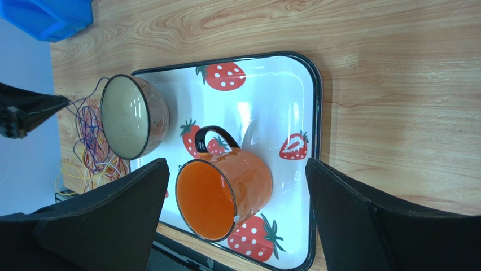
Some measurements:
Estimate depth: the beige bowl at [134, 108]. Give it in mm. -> 412 millimeters
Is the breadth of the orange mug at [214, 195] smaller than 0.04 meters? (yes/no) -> No
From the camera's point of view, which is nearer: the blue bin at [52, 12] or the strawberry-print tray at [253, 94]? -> The strawberry-print tray
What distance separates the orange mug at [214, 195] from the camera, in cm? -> 32.2 centimeters
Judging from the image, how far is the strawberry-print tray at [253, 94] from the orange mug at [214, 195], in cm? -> 14.1 centimeters
